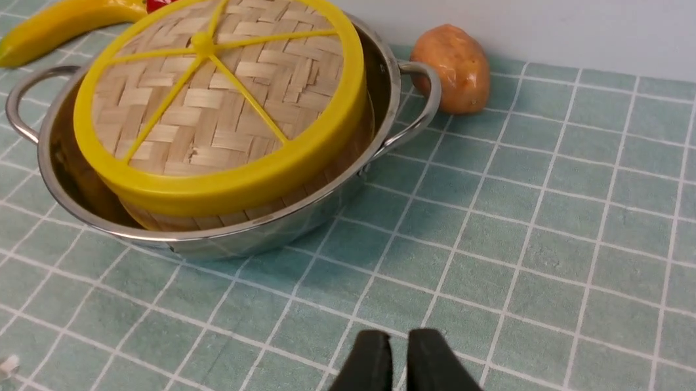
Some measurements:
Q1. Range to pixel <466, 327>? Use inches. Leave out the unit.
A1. 15.4

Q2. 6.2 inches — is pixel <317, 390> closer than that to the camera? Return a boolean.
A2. false

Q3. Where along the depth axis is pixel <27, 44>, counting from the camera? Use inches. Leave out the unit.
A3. 26.1

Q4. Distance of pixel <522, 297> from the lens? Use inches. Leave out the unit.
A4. 15.8

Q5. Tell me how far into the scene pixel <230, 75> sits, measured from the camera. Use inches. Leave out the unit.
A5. 17.1

